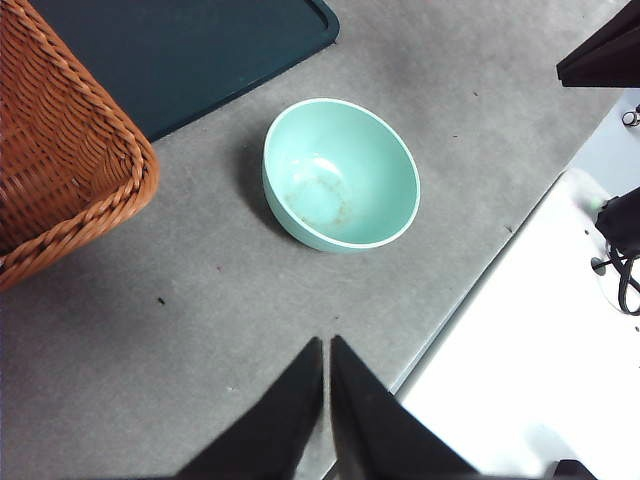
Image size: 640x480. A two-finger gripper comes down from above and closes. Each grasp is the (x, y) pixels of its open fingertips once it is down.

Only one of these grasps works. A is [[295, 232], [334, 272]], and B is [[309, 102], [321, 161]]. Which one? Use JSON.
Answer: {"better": "B", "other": "finger_hits_object"}

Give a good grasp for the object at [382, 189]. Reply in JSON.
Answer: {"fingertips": [[356, 211], [411, 246]]}

